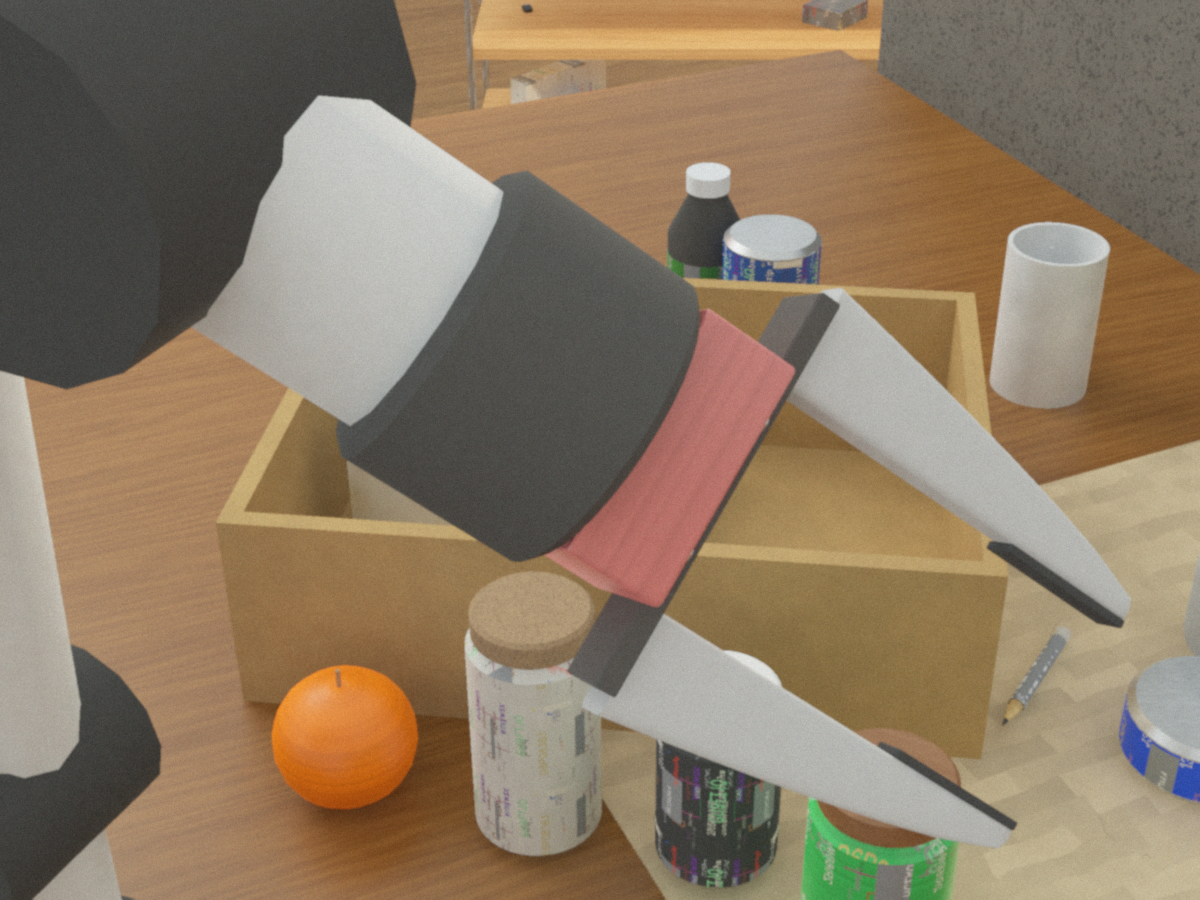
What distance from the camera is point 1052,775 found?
898 mm

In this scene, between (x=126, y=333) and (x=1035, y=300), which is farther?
(x=1035, y=300)

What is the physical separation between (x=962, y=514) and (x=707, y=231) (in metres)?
0.784

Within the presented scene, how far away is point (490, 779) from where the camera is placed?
829 millimetres

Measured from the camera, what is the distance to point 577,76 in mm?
2798

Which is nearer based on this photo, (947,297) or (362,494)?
(362,494)

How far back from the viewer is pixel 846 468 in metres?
1.137

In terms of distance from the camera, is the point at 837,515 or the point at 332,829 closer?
the point at 332,829

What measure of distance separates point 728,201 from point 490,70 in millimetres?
2870

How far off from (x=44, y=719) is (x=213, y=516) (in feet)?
1.523

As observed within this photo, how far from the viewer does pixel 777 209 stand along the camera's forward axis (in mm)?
1483

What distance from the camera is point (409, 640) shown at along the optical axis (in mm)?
913

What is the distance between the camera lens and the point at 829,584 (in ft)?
2.819

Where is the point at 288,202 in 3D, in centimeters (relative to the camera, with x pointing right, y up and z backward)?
(-6.1, 4.9, -33.9)

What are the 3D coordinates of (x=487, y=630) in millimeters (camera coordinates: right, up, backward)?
(-51, -82, -788)

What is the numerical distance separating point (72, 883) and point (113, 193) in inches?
17.90

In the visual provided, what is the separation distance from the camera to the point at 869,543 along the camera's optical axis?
1.066 m
